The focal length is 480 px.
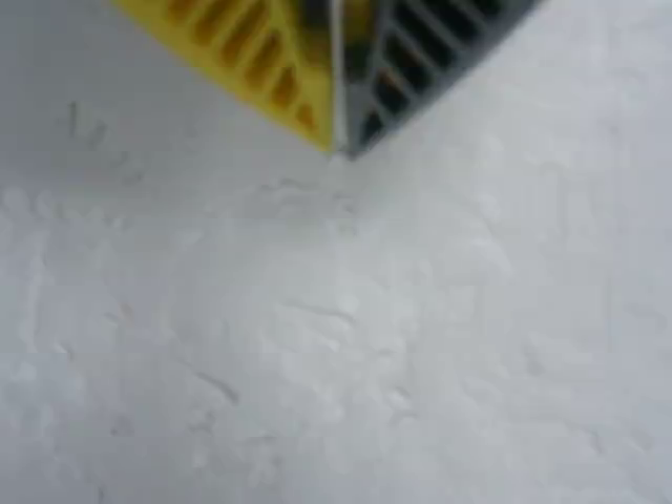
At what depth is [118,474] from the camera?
0.467 ft

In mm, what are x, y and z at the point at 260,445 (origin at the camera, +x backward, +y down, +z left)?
(-145, 60, 19)

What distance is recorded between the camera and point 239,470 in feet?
0.47

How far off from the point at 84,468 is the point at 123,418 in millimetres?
17

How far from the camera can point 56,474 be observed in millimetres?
142

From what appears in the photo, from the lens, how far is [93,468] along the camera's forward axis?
0.468ft

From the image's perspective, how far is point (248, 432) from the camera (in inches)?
5.75

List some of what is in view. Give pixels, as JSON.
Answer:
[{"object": "white mat", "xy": [316, 348]}]

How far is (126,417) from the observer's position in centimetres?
14.7

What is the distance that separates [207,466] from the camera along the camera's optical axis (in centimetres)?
14.3

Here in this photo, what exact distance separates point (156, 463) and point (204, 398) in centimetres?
2.2

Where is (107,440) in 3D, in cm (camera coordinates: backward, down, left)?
(-14.5, 5.9, 6.5)

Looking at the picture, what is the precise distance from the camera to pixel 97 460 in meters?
0.14
